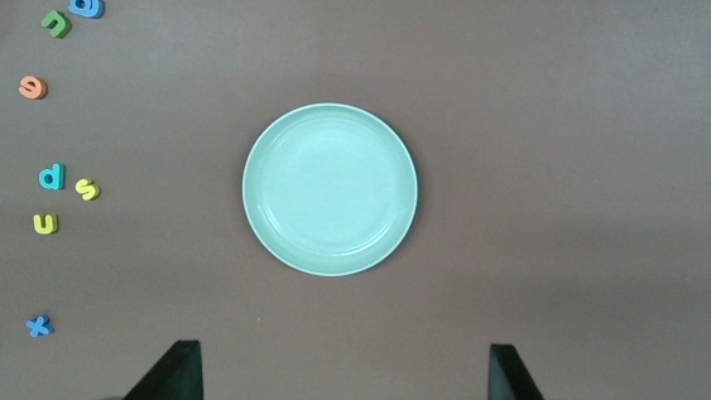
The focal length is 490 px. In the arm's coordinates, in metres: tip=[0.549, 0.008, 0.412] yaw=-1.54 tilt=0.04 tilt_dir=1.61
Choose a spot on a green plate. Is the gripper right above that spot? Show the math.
Green plate: pixel (330, 187)
Spot straight below the gripper: (383, 187)
Offset right in the image ≈ -0.062 m
Offset up in the image ≈ 0.001 m
Image right, in the arm's axes = (cos(yaw), sin(yaw)) = (cos(-1.54), sin(-1.54)) = (0.031, -1.000)
Image up, in the arm's axes = (-sin(yaw), cos(yaw)) = (1.000, 0.031)
Move = offset right × image right + offset up × image up = -0.062 × (0.031, -1.000) + 0.001 × (1.000, 0.031) = (-0.001, 0.062) m
Goal = tip + move = (0.549, 0.008) + (-0.001, 0.062) = (0.548, 0.070) m
Length of the move = √((-0.001)² + 0.062²) = 0.062 m
Lined up (within 0.02 m)? 0.062 ≥ 0.02, so no
